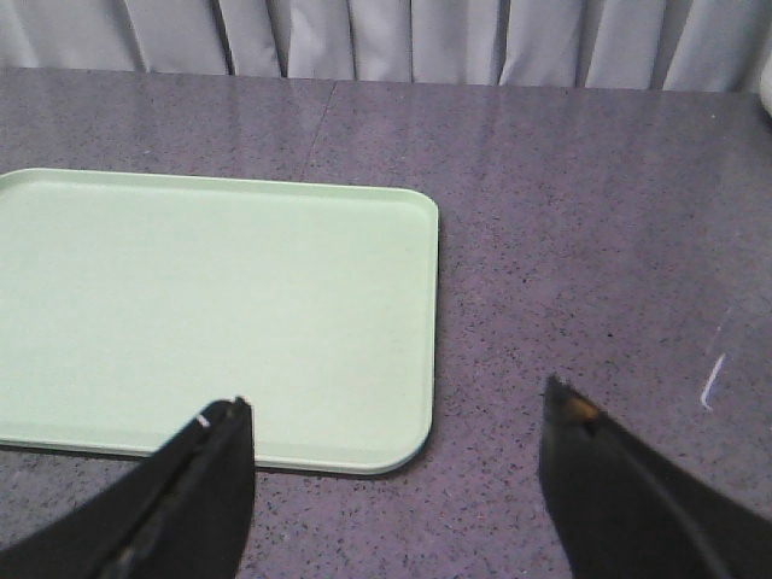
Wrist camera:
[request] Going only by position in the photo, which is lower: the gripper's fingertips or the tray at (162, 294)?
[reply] the gripper's fingertips
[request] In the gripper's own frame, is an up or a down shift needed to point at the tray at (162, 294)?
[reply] down
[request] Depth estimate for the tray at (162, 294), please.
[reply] around 40.3 cm
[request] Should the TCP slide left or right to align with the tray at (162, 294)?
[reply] left
